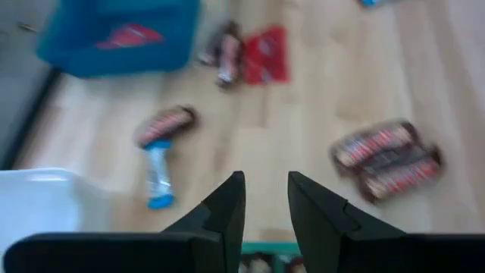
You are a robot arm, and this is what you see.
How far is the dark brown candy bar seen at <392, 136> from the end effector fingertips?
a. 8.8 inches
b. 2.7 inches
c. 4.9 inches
a
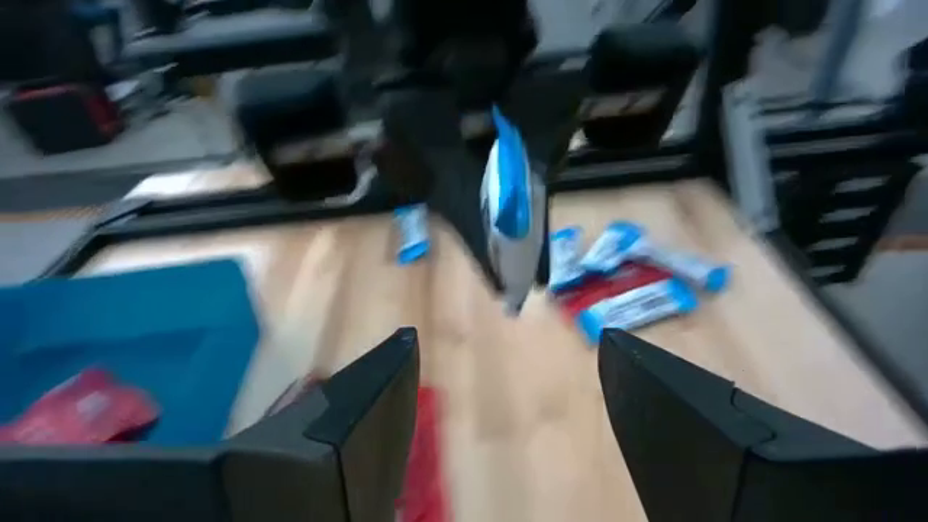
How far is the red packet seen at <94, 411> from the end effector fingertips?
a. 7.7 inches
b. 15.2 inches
b
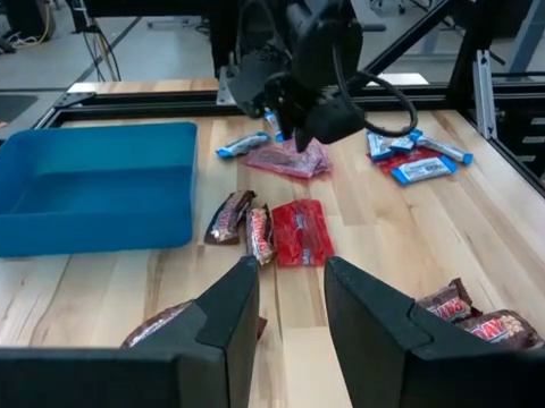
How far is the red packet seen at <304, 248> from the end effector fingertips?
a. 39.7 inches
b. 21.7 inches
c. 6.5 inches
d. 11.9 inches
d
